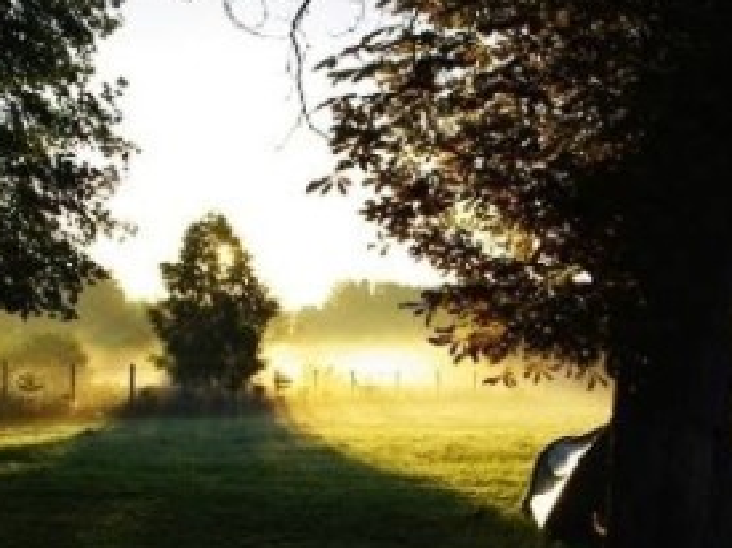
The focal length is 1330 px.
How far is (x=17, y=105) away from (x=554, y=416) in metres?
30.9

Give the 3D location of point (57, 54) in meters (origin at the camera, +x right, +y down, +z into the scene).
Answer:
(-4.71, -3.34, 21.27)

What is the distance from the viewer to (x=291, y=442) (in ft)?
99.6

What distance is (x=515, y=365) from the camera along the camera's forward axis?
1144 cm

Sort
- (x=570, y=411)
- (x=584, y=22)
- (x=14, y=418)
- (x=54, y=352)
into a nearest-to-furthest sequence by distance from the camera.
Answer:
(x=584, y=22)
(x=14, y=418)
(x=570, y=411)
(x=54, y=352)

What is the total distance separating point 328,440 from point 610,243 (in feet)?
73.8

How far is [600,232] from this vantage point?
9580 millimetres

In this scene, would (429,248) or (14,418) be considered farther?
(14,418)

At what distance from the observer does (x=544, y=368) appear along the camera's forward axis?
35.1 ft

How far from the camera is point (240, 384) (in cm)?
4853

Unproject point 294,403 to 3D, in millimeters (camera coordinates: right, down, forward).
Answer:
(-2816, 5085, 52551)

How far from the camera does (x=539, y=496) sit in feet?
51.7

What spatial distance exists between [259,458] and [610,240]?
54.5 feet

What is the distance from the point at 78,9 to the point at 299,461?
871cm

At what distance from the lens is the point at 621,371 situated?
34.8 ft

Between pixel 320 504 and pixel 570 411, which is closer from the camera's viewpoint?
pixel 320 504

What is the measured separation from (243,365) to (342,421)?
6.97 meters

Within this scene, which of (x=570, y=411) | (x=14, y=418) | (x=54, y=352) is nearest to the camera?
(x=14, y=418)

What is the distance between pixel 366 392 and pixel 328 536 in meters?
49.9

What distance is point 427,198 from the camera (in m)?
10.5

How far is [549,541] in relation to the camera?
14.3 m

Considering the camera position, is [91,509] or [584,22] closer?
[584,22]

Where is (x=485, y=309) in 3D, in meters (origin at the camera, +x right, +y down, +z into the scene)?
(0.92, 0.28, 10.22)
